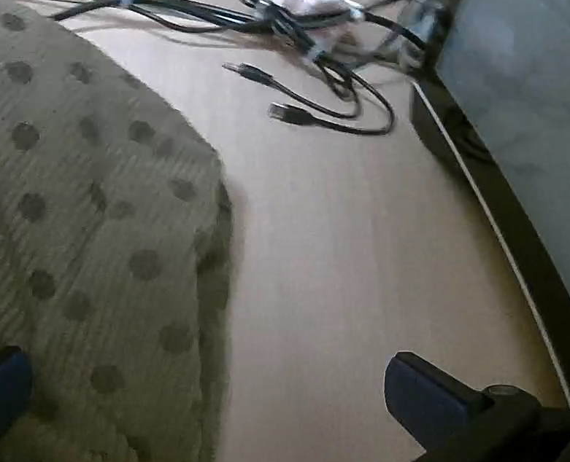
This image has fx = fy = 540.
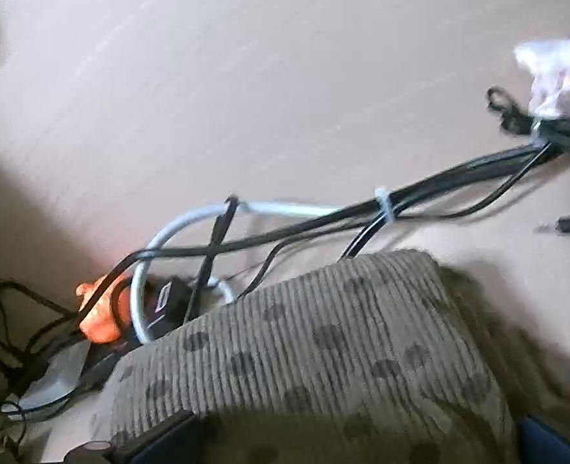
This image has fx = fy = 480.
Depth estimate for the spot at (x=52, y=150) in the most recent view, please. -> Roughly 327 millimeters
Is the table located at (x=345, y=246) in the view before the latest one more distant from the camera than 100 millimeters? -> Yes
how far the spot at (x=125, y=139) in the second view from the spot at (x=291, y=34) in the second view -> Roughly 132 millimeters
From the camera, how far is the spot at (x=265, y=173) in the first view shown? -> Roughly 268 millimeters
